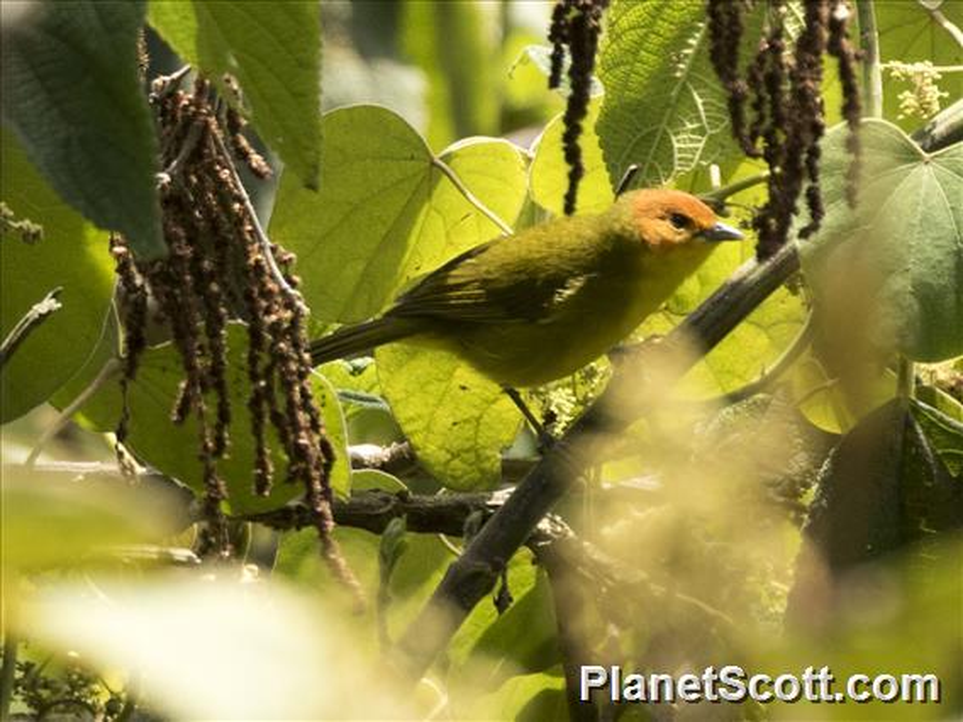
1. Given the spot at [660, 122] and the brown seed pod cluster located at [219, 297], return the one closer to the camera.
brown seed pod cluster located at [219, 297]
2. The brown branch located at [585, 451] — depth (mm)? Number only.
820
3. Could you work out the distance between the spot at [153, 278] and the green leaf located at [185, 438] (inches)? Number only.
4.7
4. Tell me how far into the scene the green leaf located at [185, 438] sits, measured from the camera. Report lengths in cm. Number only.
85.8
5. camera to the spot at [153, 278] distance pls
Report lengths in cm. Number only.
75.1
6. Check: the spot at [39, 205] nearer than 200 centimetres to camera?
yes
